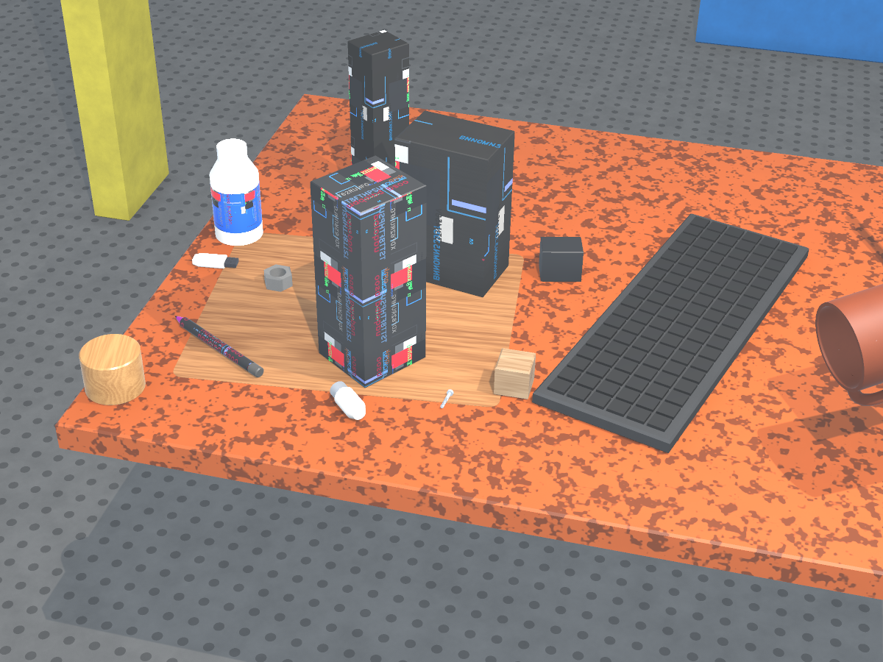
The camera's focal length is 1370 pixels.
### For my depth test, please say which of the USB stick at x=214, y=260 and the cylinder at x=112, y=369 is the farther object.
The USB stick

### How far back from the lens is the spot at pixel x=519, y=182?
About 1.53 m

### how far between the USB stick at x=214, y=260 and the box at x=461, y=197
About 0.27 m

